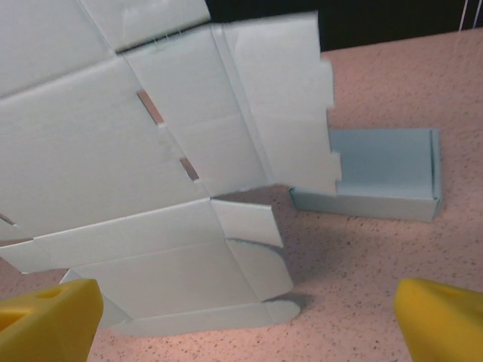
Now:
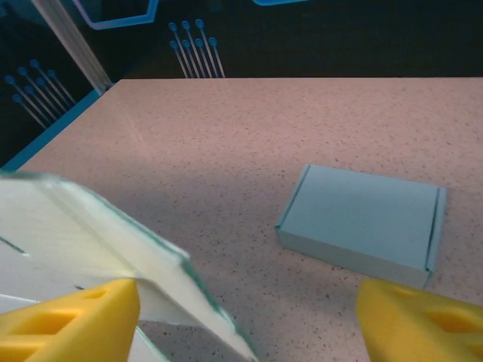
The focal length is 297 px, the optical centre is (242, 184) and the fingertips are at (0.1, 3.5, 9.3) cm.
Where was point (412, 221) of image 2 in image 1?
[413, 161]
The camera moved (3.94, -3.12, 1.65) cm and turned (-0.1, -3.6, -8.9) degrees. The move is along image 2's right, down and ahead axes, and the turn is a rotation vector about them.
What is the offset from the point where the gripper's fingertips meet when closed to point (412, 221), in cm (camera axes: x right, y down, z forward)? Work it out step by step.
Same point in image 1: (413, 161)
Lens distortion: small
With the camera's turn undone = (413, 161) rotated by (0.1, 3.6, 8.9) degrees = (440, 189)
Parallax in y = 189 - 221 = -32 px
Pixels from centre = 189 - 184 = 5 px
Depth = (focal length × move down - pixels from centre × move ahead) / parallax = (297 × (-3.12) - 5 × 1.65) / (-32) = (-926.64 - 8.25) / (-32) = -934.89 / (-32) = 29.2 cm
Right of the camera ≈ 16.9 cm
Down from the camera ≈ 3.7 cm
Offset = (right, down, depth) - fingertips = (16.9, 3.7, 29.2) - (0.1, 3.5, 9.3) = (16.8, 0.2, 19.9) cm
Between the fingers? no
